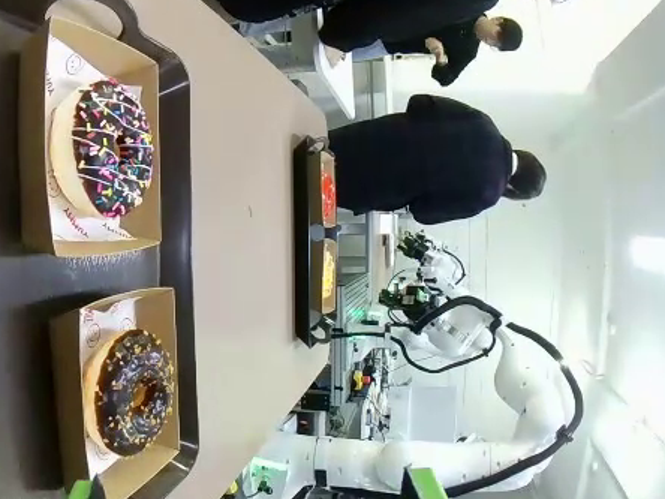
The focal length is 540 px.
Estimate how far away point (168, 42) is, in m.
0.48
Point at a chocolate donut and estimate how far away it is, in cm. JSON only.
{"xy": [135, 393], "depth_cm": 38.6}
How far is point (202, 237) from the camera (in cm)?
57.8
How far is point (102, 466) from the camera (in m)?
0.38
